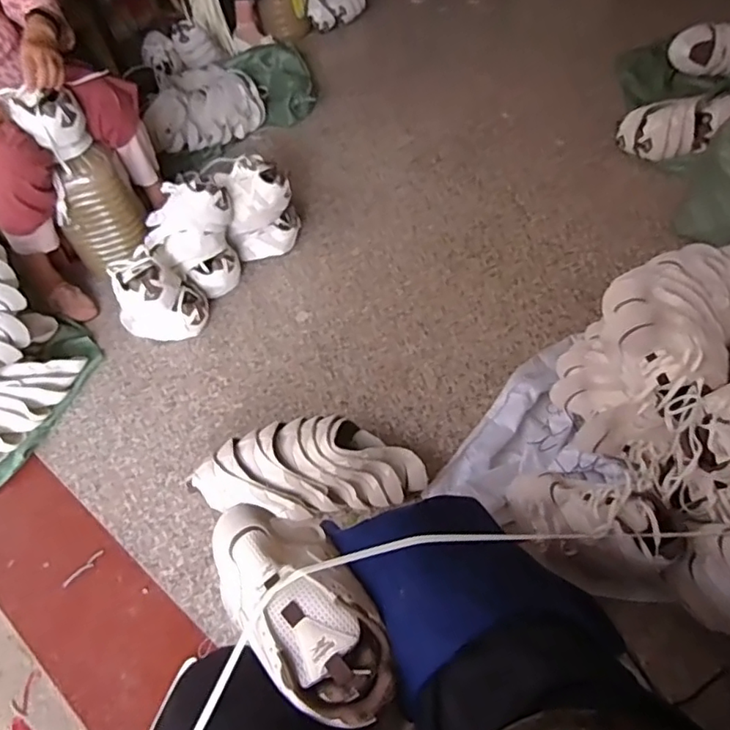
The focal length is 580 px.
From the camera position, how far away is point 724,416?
79.9 cm

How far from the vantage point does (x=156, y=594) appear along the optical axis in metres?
1.007

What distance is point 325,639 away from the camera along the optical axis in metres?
0.488

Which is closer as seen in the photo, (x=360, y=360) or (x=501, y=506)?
(x=501, y=506)

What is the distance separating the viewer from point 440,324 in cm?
131.1

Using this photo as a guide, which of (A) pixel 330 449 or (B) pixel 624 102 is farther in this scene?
(B) pixel 624 102

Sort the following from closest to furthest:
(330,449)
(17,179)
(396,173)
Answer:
1. (330,449)
2. (17,179)
3. (396,173)

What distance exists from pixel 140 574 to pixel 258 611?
0.632 meters

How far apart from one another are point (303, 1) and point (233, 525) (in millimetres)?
2204

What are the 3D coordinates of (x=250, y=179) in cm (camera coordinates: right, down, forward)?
(-26.7, -42.3, 137.3)

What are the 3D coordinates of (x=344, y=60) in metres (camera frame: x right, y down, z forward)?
(-0.074, -1.073, 2.145)

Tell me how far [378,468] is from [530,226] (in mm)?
800

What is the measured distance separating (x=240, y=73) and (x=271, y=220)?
0.797 m

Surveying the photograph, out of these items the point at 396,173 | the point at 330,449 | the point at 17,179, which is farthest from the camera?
the point at 396,173

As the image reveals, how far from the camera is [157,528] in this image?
42.64 inches

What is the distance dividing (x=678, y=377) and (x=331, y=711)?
0.688m

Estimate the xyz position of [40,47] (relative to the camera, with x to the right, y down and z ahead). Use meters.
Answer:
(-0.648, -0.627, 1.202)

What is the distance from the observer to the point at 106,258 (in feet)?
4.782

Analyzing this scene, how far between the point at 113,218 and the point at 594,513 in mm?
1261

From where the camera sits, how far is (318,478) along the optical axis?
3.292ft

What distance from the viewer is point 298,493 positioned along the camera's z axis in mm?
1002

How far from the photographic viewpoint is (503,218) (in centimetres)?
150.4
